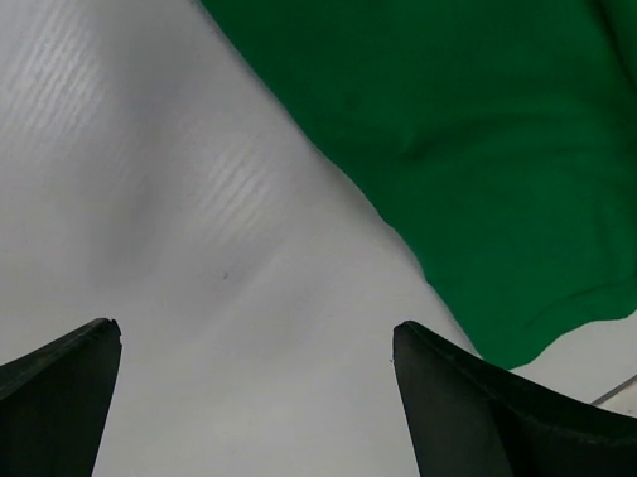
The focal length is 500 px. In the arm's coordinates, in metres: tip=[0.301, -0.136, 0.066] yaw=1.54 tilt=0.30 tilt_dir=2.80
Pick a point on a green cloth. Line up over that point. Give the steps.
Green cloth: at (492, 99)
Spot straight below the gripper: (248, 233)
Gap right in the image: about 0.086 m
Gap up in the image: about 0.050 m
Image right, in the arm's axes = (cos(yaw), sin(yaw)) = (cos(1.54), sin(1.54)) = (0.031, 1.000)
Image up, in the arm's axes = (-sin(yaw), cos(yaw)) = (-1.000, 0.031)
Move = gap right * image right + gap up * image up = 0.086 * (0.031, 1.000) + 0.050 * (-1.000, 0.031) = (-0.047, 0.088) m
Goal = tip + move = (0.301, -0.136) + (-0.047, 0.088) = (0.254, -0.048) m
Length of the move = sqrt((-0.047)^2 + 0.088^2) = 0.100 m
Lined up before moving (within 0.02 m)? 0.100 >= 0.02, so no
